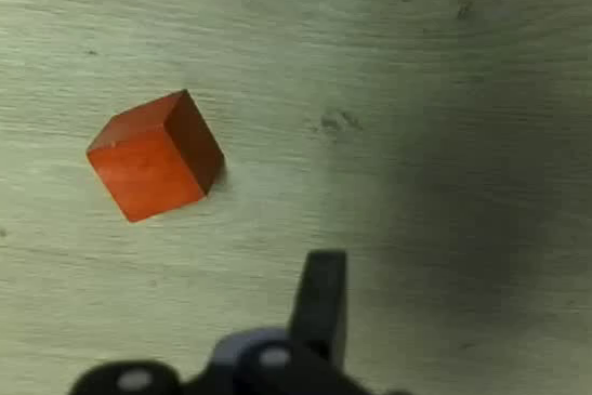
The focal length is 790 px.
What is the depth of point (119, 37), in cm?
35.3
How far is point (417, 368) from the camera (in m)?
0.450
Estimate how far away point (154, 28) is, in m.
0.350
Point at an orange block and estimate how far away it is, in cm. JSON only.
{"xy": [155, 154], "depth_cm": 33.5}
